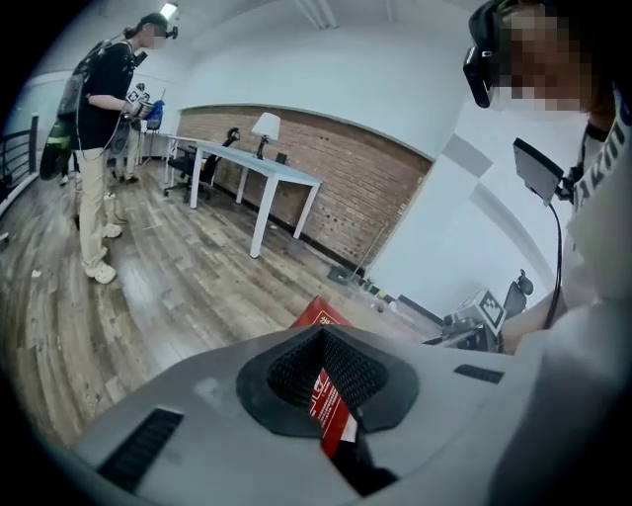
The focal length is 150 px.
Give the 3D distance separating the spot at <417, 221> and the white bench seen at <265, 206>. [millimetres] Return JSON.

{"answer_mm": 1246}

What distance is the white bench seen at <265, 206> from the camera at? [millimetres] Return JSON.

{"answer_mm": 1007}

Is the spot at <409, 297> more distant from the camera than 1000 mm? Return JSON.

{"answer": true}

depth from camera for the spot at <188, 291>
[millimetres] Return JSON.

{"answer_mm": 708}

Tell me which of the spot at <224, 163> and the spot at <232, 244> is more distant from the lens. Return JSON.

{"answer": "spot at <224, 163>"}

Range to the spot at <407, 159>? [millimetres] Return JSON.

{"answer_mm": 1178}

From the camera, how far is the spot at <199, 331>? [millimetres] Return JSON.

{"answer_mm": 580}

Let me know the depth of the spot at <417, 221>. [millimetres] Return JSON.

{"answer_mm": 1163}

